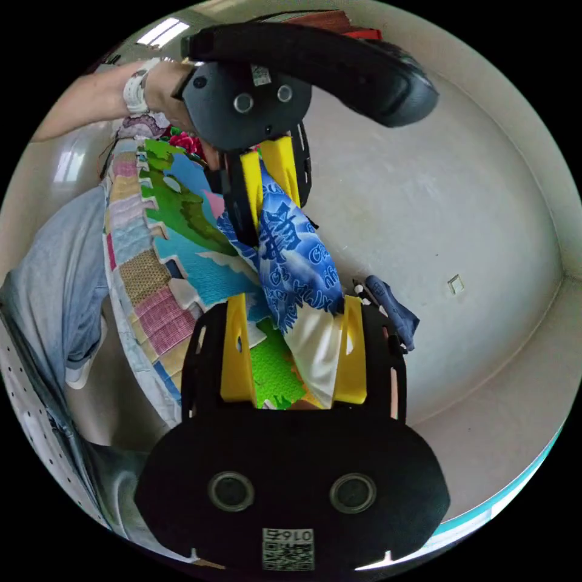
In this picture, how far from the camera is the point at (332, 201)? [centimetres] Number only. 120.4
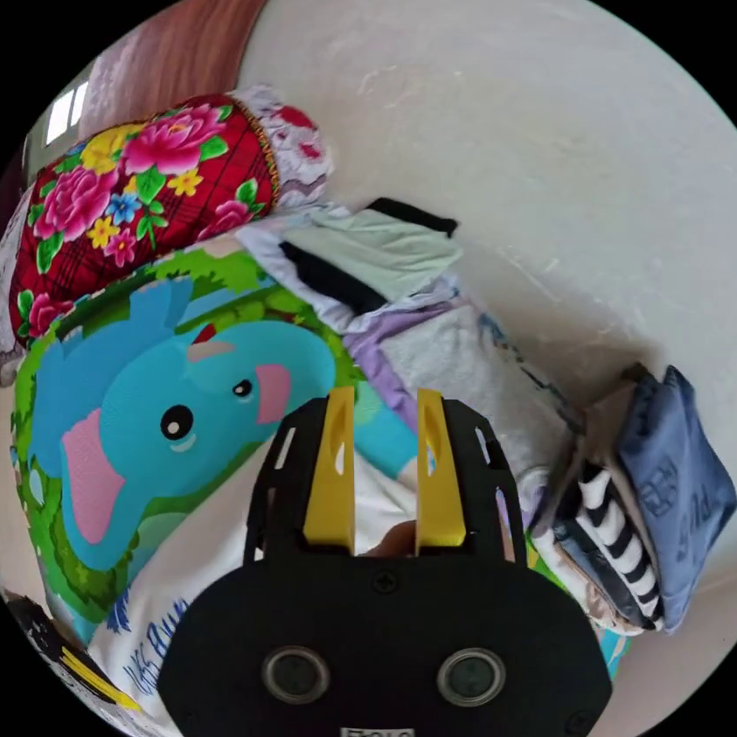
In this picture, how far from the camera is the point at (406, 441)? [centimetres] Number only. 38.8
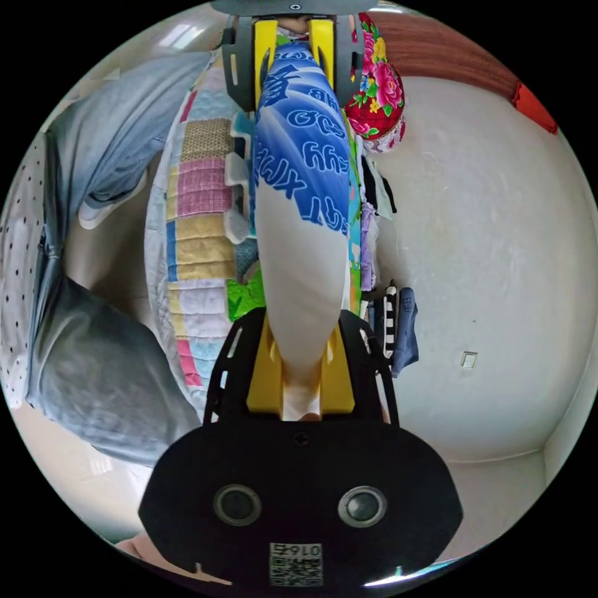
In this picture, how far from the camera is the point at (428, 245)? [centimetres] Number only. 97.8
